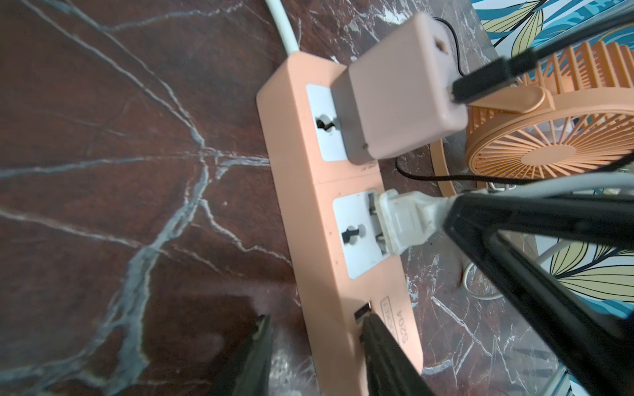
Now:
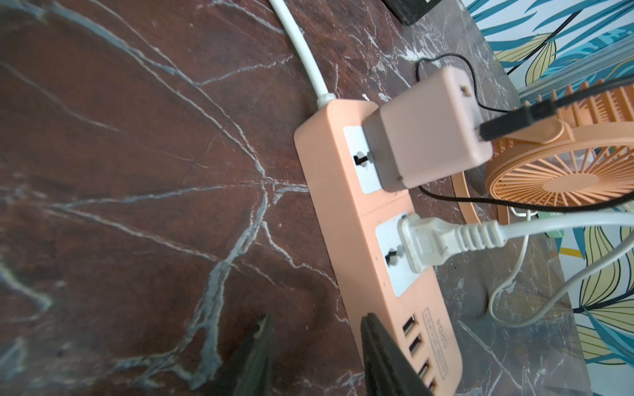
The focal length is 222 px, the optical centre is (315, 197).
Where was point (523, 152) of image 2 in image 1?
[503, 123]
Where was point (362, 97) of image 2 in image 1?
[330, 59]
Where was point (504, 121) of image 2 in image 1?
[478, 75]
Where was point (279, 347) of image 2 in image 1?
[225, 339]
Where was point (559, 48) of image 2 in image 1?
[546, 17]
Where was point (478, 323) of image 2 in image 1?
[452, 297]
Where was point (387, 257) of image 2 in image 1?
[346, 236]
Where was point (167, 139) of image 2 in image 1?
[61, 97]
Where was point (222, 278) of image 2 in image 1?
[146, 266]
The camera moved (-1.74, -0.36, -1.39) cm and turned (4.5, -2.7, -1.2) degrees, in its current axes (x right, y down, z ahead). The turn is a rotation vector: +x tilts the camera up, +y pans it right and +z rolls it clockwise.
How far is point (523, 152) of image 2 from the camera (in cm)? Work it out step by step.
In image 1: (503, 123)
Lens distortion: small
Corrected for the turn = (503, 123) rotated by (-4.5, 2.7, 1.2) degrees = (519, 143)
Disparity in y = 143 - 152 = -9 px, too small to triangulate
Estimated depth: about 20.5 cm
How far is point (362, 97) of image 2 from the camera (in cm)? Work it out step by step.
In image 1: (330, 59)
Lens distortion: small, but non-square pixels can throw off triangulation
Estimated depth: about 18.0 cm
